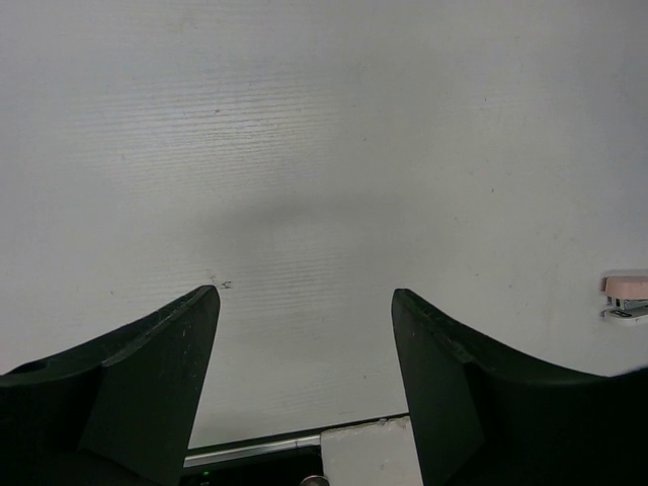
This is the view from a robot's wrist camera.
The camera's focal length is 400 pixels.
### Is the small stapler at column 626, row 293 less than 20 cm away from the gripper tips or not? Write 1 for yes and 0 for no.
0

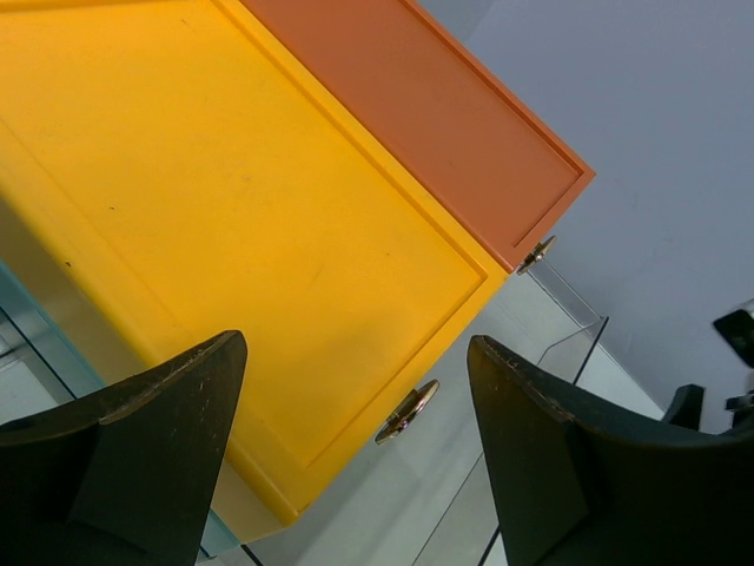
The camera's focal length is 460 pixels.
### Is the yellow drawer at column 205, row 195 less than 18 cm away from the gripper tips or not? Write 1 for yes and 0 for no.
1

